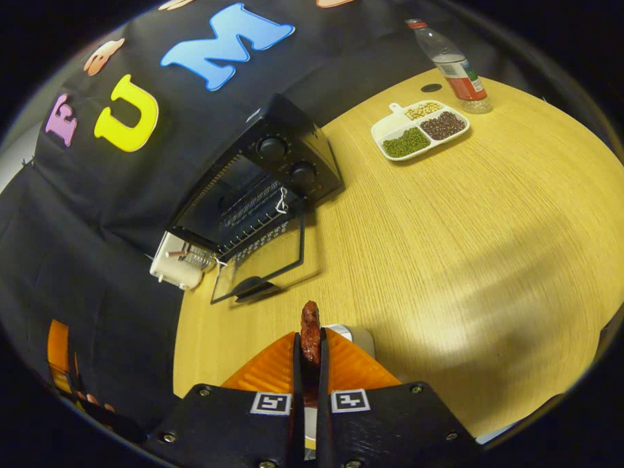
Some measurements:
camera depth of the wooden tabletop at pixel (x=483, y=216) (cm): 17.0
estimated depth of the spot at (x=350, y=386) (cm): 7.1
the spot at (x=415, y=204) distance to camera (cm): 23.9
the spot at (x=199, y=240) depth (from camera) (cm): 41.3
the spot at (x=361, y=367) distance to camera (cm): 8.6
the spot at (x=319, y=145) or the spot at (x=261, y=365) farther away: spot at (x=319, y=145)
camera-to-spot at (x=366, y=335) distance (cm): 18.3
the wooden tabletop at pixel (x=483, y=216)–the spot at (x=319, y=145) distance (cm): 27.8
